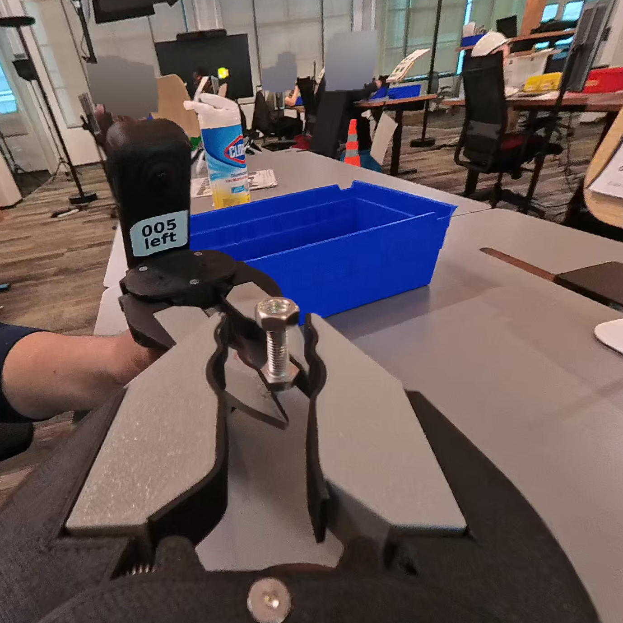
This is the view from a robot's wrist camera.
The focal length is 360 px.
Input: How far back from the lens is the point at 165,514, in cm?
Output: about 5.8 cm
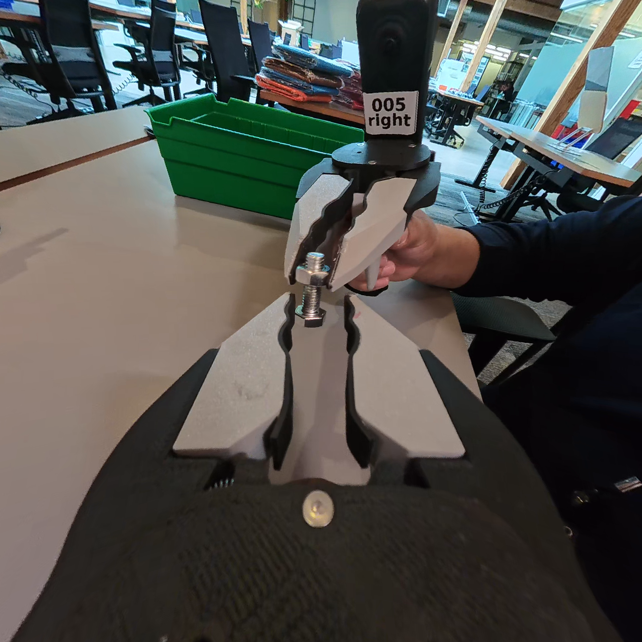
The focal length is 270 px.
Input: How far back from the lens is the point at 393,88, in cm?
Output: about 18.1 cm
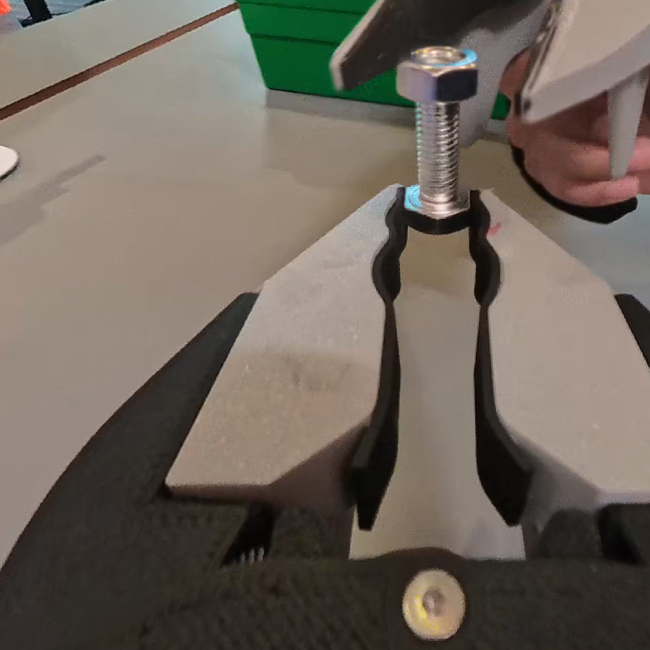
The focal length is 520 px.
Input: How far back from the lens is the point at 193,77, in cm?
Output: about 49.7 cm
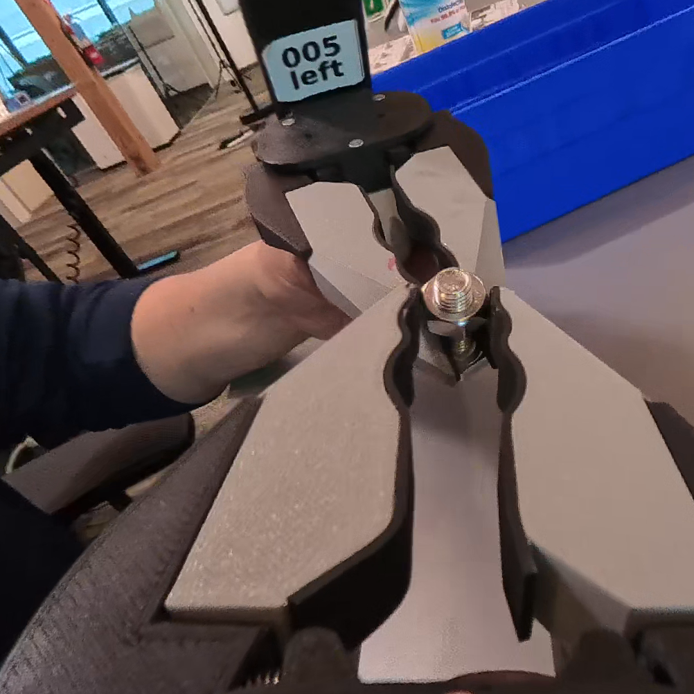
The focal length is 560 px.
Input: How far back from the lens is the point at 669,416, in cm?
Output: about 8.2 cm
